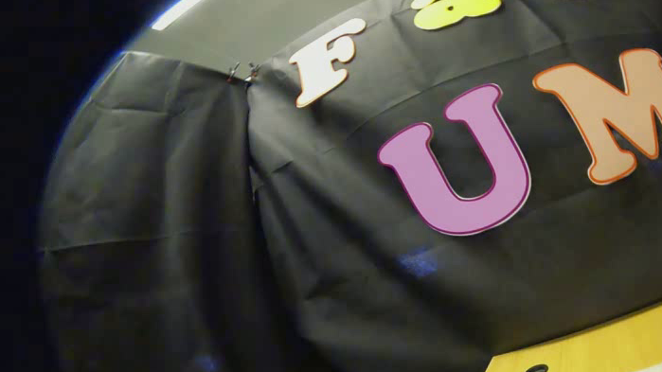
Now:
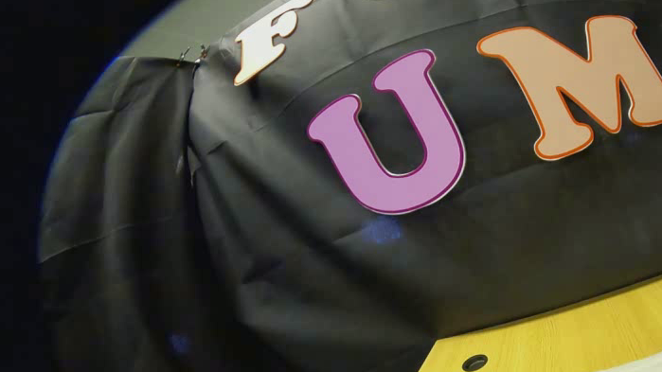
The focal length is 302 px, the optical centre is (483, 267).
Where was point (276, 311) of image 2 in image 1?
[338, 326]
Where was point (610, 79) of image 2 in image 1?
[645, 110]
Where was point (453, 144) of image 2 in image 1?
[520, 171]
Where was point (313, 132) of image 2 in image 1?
[383, 157]
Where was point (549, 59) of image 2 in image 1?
[594, 93]
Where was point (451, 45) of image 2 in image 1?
[509, 79]
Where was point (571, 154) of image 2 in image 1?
[618, 179]
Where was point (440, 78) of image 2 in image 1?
[506, 110]
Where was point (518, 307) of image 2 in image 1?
[574, 319]
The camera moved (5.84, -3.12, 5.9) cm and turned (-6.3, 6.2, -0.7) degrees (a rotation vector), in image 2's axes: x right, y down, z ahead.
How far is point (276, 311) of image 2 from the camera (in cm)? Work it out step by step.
Same point in image 1: (338, 326)
Lens distortion: too large to triangulate
Depth ~ 59.1 cm
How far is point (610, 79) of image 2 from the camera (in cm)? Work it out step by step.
Same point in image 1: (645, 110)
Lens distortion: too large to triangulate
Depth ~ 39.8 cm
